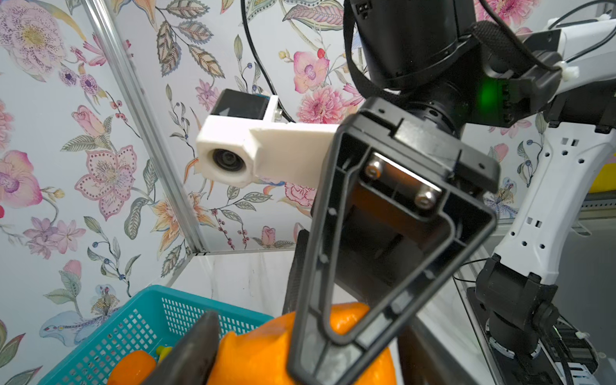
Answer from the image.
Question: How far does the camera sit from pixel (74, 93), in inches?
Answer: 22.2

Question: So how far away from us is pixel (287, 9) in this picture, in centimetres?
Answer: 54.7

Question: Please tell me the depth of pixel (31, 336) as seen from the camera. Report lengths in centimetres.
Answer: 48.6

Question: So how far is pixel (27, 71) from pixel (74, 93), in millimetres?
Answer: 80

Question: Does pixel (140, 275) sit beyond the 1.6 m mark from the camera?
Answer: nope

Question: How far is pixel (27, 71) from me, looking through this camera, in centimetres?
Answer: 48.8

